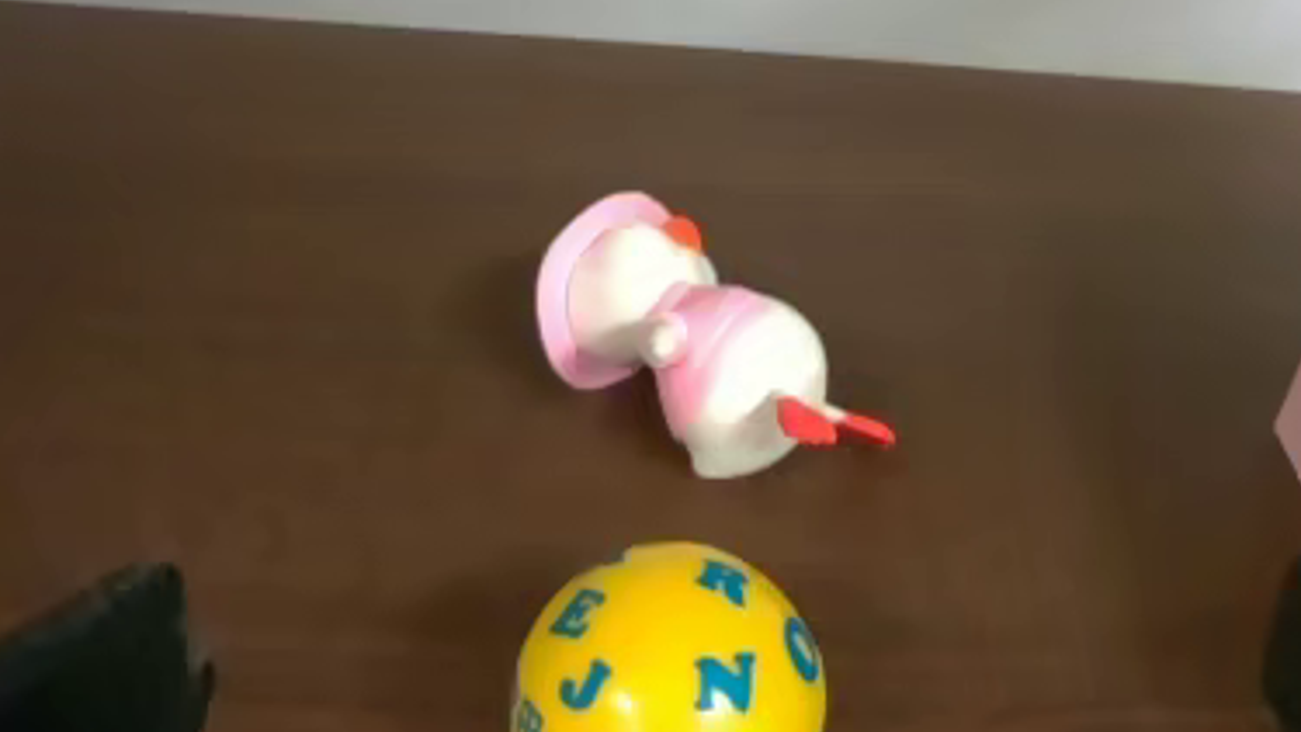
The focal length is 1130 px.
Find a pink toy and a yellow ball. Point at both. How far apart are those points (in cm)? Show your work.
Pink toy: at (640, 307), depth ≈ 35.0 cm
Yellow ball: at (667, 695), depth ≈ 22.2 cm
Difference in the image plane ≈ 6.9 cm
Depth difference = 35.0 − 22.2 = 12.8 cm
Total distance = √(difference in the image plane² + depth difference²) = √(6.9² + 12.8²) = 14.5 cm
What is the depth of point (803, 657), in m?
0.239
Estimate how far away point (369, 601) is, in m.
0.296
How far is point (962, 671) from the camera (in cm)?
29.1
